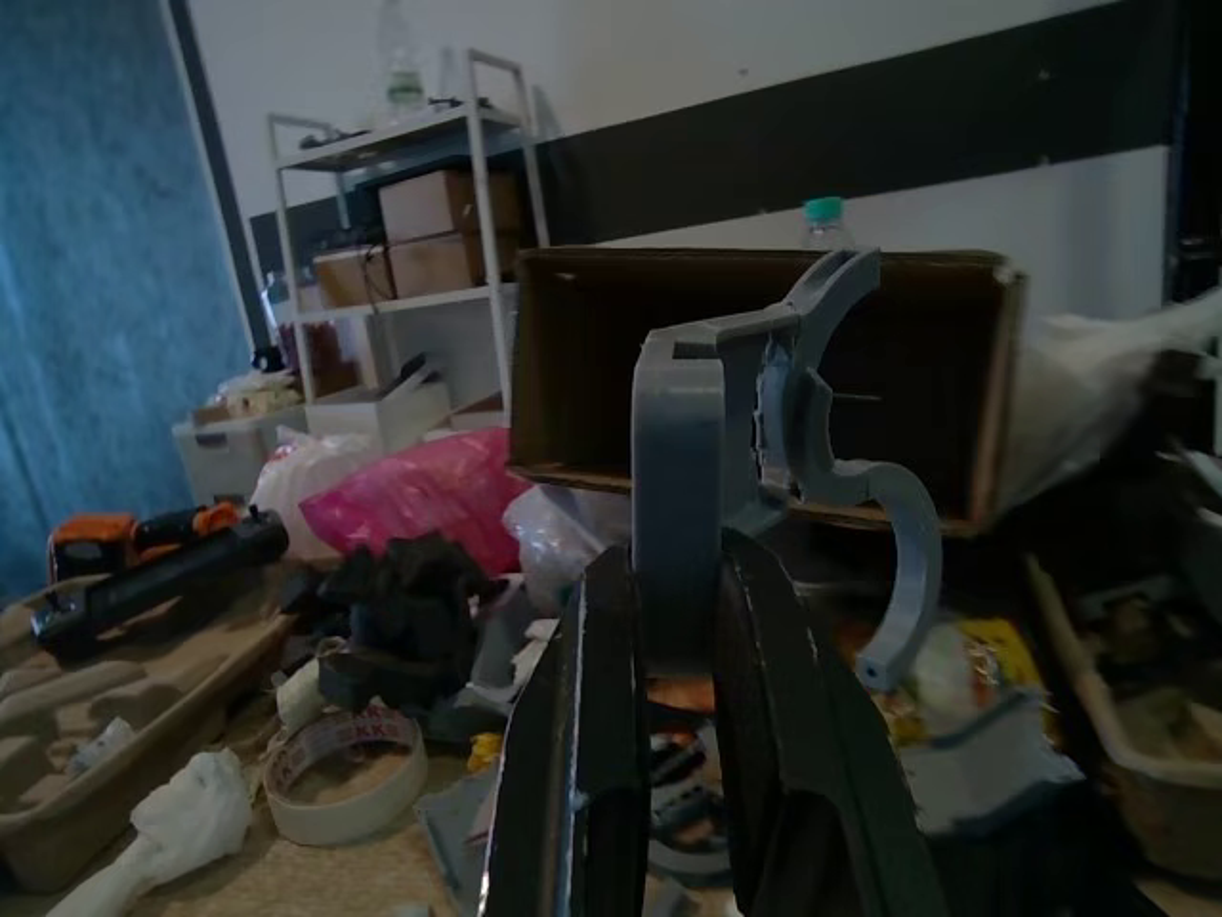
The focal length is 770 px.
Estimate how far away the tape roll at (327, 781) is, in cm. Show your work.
Physical span ≈ 7.7 cm
Edges: (269, 797), (425, 755)
Apparent span = √((425 − 269)² + (797 − 755)²) = 162 px
Depth = focal length × physical span ÷ apparent span = 770 × 7.7 ÷ 162 = 36.6 cm
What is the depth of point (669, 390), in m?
0.094
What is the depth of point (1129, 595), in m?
0.396
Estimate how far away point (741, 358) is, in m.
0.128
